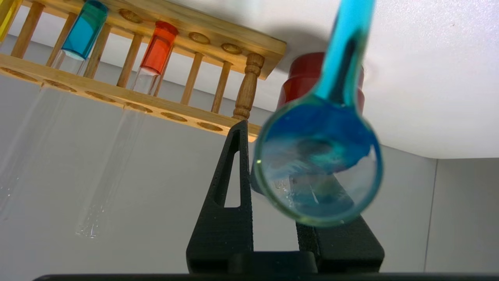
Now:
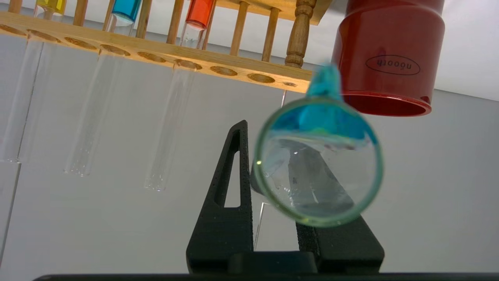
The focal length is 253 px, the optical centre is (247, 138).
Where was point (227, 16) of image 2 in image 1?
[182, 64]
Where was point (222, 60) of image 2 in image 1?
[173, 108]
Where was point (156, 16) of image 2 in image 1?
[111, 49]
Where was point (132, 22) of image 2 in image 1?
[83, 60]
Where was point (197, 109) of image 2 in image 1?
[145, 143]
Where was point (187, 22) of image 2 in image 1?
[141, 68]
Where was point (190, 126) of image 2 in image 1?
[135, 160]
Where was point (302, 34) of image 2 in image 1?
[250, 90]
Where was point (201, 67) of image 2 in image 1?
[151, 111]
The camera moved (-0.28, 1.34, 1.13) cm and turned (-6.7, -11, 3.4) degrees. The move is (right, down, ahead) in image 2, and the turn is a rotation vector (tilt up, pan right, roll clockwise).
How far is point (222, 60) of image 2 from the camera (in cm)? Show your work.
Match in image 1: (173, 108)
Lens distortion: small
With the camera's turn undone = (173, 108) rotated by (6.7, 11, -3.4) degrees = (220, 82)
Shift in y = 82 - 60 = 22 px
Pixels from centre = 82 - 138 = -56 px
Depth = (focal length * move down - pixels from centre * move ahead) / shift = (253 * 1.34 - (-56) * 1.13) / 22 = (339.02 - (-63.28)) / 22 = 402.3 / 22 = 18.3 cm
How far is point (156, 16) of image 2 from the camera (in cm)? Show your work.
Match in image 1: (111, 49)
Lens distortion: small
With the camera's turn undone = (111, 49) rotated by (6.7, 11, -3.4) degrees = (158, 30)
Shift in y = 30 - 16 = 14 px
Pixels from centre = 30 - 138 = -108 px
Depth = (focal length * move down - pixels from centre * move ahead) / shift = (253 * 1.34 - (-108) * 1.13) / 14 = (339.02 - (-122.04)) / 14 = 461.06 / 14 = 32.9 cm
